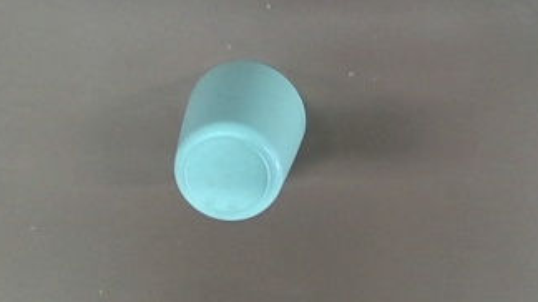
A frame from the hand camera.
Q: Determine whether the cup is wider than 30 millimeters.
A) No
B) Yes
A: B)
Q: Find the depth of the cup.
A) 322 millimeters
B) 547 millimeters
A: A)
